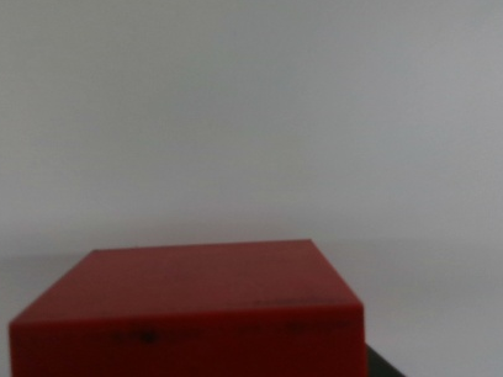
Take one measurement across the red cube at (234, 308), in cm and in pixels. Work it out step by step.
True size ≈ 6.5 cm
Edges: (25, 308), (364, 308)
Size in the image = 364 − 25 = 339 px
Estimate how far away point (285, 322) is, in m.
0.097
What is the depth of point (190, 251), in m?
0.149
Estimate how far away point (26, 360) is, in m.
0.093
